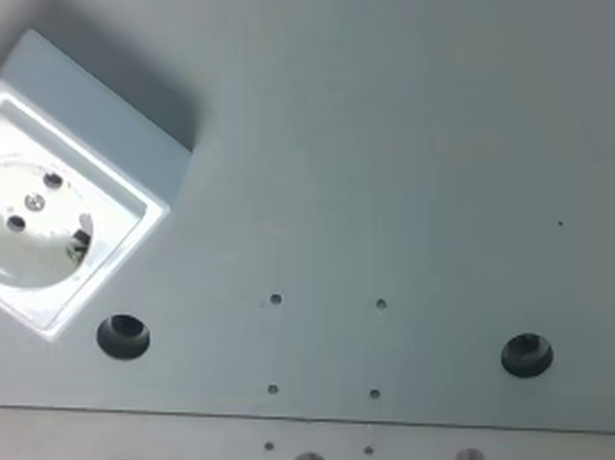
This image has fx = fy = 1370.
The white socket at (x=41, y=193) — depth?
41.9cm
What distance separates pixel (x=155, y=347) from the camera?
47.5cm
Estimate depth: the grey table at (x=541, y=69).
43.2cm
